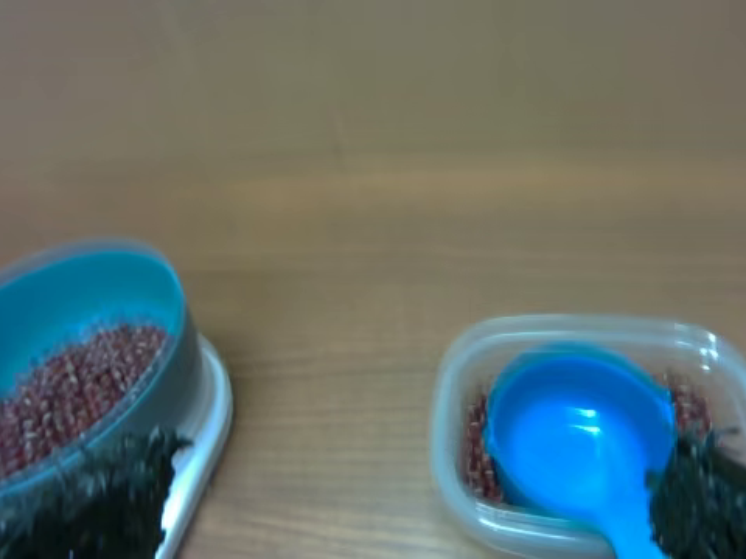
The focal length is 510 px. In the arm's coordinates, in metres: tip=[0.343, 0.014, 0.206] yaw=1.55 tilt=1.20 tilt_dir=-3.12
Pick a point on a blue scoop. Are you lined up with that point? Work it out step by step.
Blue scoop: pixel (578, 432)
Where the gripper would land, going straight down: below the image
Error right in the image: about 0.070 m
Error up in the image: about 0.094 m
Image right, in the arm's axes = (cos(yaw), sin(yaw)) = (cos(1.55), sin(1.55)) = (0.021, 1.000)
Image up, in the arm's axes = (-sin(yaw), cos(yaw)) = (-1.000, 0.021)
Move = error right * image right + error up * image up = 0.070 * (0.021, 1.000) + 0.094 * (-1.000, 0.021) = (-0.093, 0.072) m
Target = tip + move = (0.343, 0.014) + (-0.093, 0.072) = (0.250, 0.086) m
Length of the move = sqrt((-0.093)^2 + 0.072^2) = 0.118 m
Lined up (within 0.02 m)? 0.118 >= 0.02, so no
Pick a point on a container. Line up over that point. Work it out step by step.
Container: pixel (669, 347)
Where the gripper would land, going straight down: below the image
Error right in the image: about 0.119 m
Error up in the image: about 0.124 m
Image right, in the arm's axes = (cos(yaw), sin(yaw)) = (cos(1.55), sin(1.55)) = (0.021, 1.000)
Image up, in the arm's axes = (-sin(yaw), cos(yaw)) = (-1.000, 0.021)
Move = error right * image right + error up * image up = 0.119 * (0.021, 1.000) + 0.124 * (-1.000, 0.021) = (-0.122, 0.122) m
Target = tip + move = (0.343, 0.014) + (-0.122, 0.122) = (0.221, 0.136) m
Length of the move = sqrt((-0.122)^2 + 0.122^2) = 0.173 m
Already lined up (within 0.02 m)? 0.173 >= 0.02, so no
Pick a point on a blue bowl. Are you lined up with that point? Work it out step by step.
Blue bowl: pixel (89, 284)
Where the gripper would land, going straight down: below the image
Error right in the image: about -0.248 m
Error up in the image: about 0.192 m
Image right, in the arm's axes = (cos(yaw), sin(yaw)) = (cos(1.55), sin(1.55)) = (0.021, 1.000)
Image up, in the arm's axes = (-sin(yaw), cos(yaw)) = (-1.000, 0.021)
Move = error right * image right + error up * image up = -0.248 * (0.021, 1.000) + 0.192 * (-1.000, 0.021) = (-0.197, -0.244) m
Target = tip + move = (0.343, 0.014) + (-0.197, -0.244) = (0.146, -0.230) m
Length of the move = sqrt((-0.197)^2 + (-0.244)^2) = 0.314 m
Lined up (within 0.02 m)? 0.314 >= 0.02, so no
